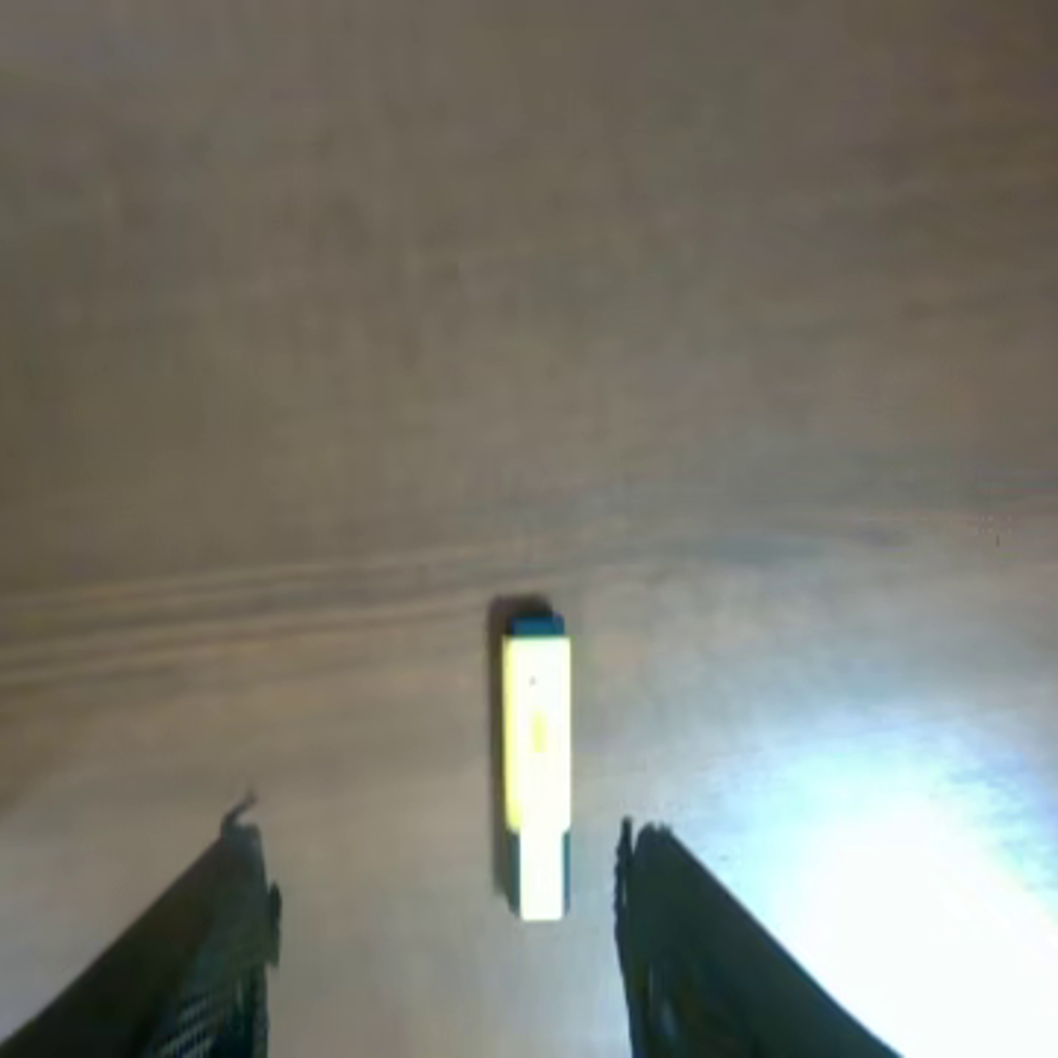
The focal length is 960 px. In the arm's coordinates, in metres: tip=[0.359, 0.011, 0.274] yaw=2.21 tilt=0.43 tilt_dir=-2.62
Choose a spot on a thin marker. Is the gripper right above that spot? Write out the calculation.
Thin marker: at (536, 771)
Spot straight below the gripper: (416, 610)
Offset right in the picture ≈ 0.046 m
Offset up in the picture ≈ -0.060 m
Picture right, in the arm's axes = (cos(yaw), sin(yaw)) = (cos(2.21), sin(2.21)) = (-0.597, 0.803)
Picture up, in the arm's axes = (-sin(yaw), cos(yaw)) = (-0.803, -0.597)
Move = offset right × picture right + offset up × picture up = 0.046 × (-0.597, 0.803) + (-0.060) × (-0.803, -0.597) = (0.021, 0.073) m
New position = tip + move = (0.359, 0.011) + (0.021, 0.073) = (0.380, 0.084) m
Distance to move = √(0.021² + 0.073²) = 0.076 m
Lined up (within 0.02 m)? 0.076 ≥ 0.02, so no
